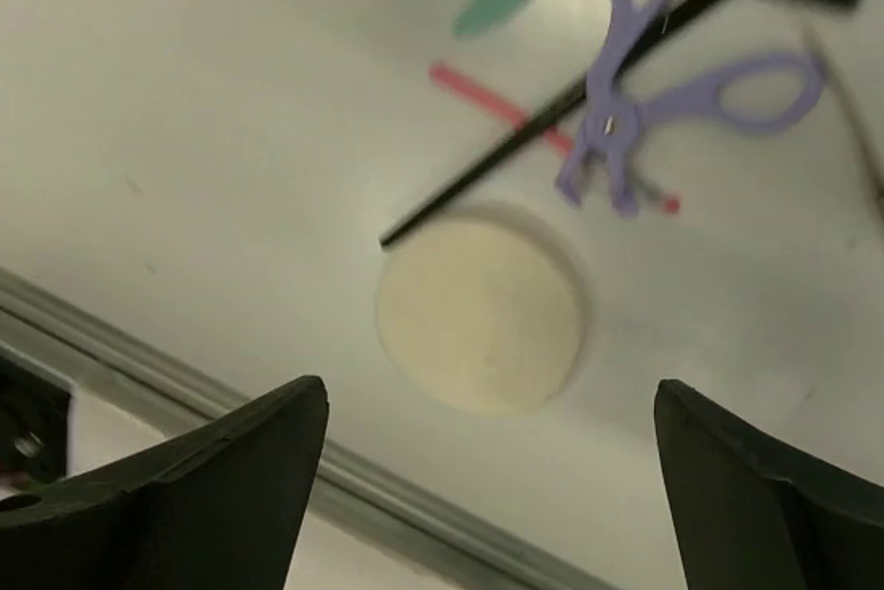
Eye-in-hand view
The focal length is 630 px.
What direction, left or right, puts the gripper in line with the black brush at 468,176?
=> left
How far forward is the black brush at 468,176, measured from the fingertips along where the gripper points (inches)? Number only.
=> 4.4
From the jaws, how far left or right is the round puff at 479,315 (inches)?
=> left by 0.3
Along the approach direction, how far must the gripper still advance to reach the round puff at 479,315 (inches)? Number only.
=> 3.3
